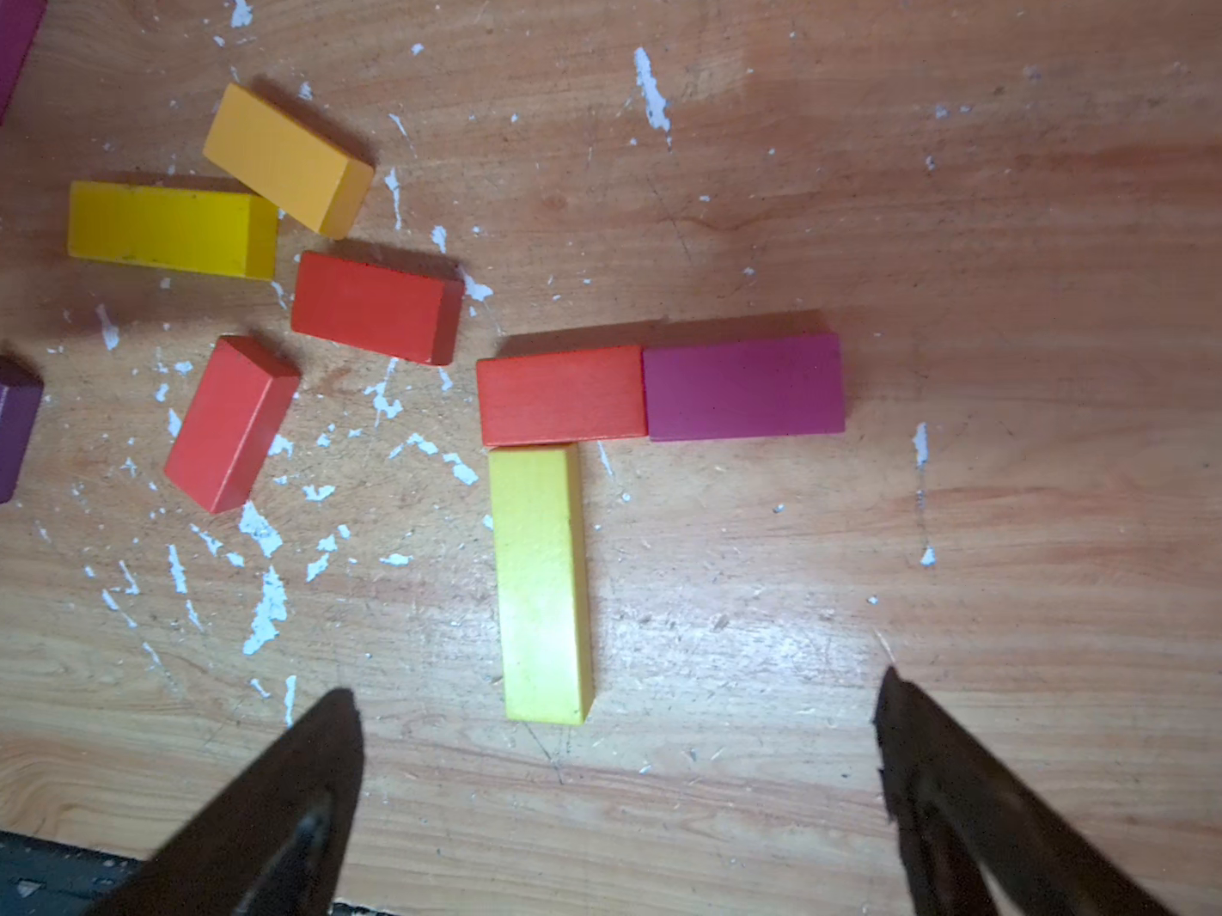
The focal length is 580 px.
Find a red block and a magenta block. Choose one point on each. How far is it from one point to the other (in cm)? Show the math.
Red block: at (245, 391), depth ~ 22.1 cm
Magenta block: at (760, 387), depth ~ 17.9 cm
Difference across the image ~ 18.7 cm
Depth difference = 22.1 - 17.9 = 4.2 cm
Total distance = sqrt(difference across the image**2 + depth difference**2) = sqrt(18.7**2 + 4.2**2) = 19.2 cm
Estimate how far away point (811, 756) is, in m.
0.194
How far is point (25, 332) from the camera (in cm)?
26.3
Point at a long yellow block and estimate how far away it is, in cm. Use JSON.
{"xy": [187, 230], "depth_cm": 22.3}
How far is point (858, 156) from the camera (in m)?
0.184
